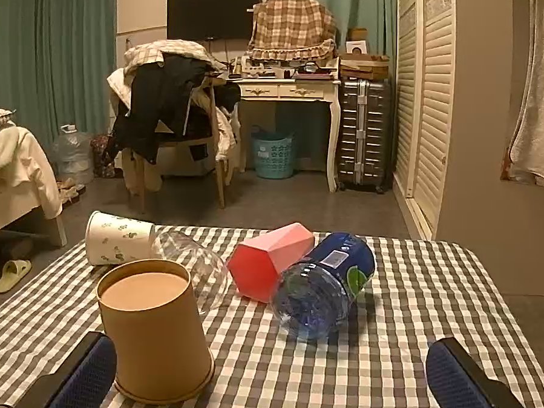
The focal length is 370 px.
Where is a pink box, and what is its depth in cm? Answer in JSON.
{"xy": [268, 260], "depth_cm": 35.5}
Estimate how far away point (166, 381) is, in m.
0.244
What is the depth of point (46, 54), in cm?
277.9
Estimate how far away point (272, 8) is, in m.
2.231
